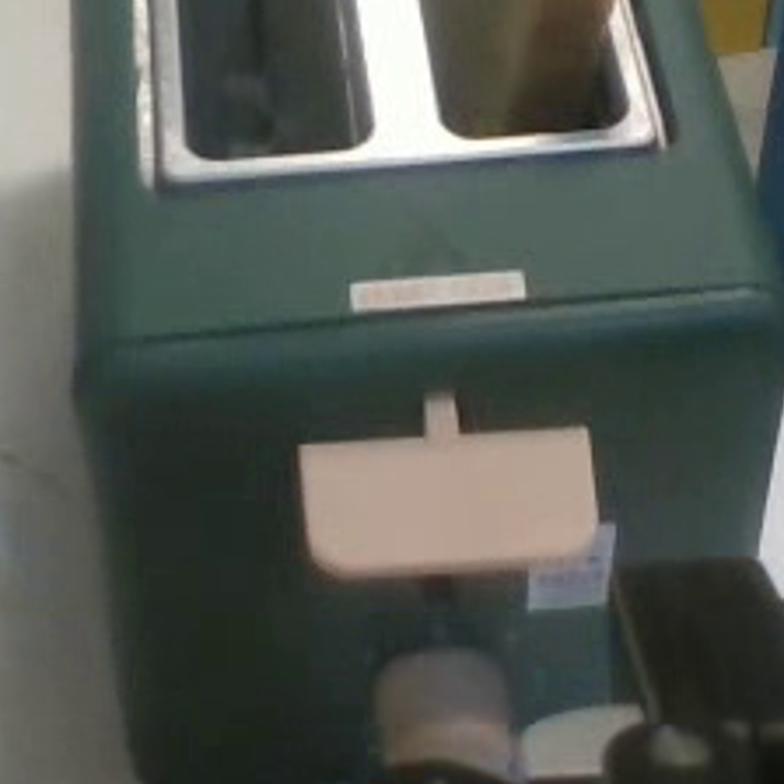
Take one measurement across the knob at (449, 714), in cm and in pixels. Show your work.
Actual span ≈ 2.7 cm
Opposite edges: (376, 714), (509, 714)
Span in pixels = 509 - 376 = 133 px
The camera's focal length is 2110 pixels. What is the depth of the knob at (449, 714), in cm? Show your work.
Depth = focal length * actual span / span in pixels = 2110 * 2.7 / 133 = 42.8 cm
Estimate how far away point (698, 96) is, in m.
0.390
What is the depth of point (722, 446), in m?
0.380
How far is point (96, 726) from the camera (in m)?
0.484
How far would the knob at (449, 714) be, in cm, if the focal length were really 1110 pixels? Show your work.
Depth = focal length * actual span / span in pixels = 1110 * 2.7 / 133 = 22.5 cm
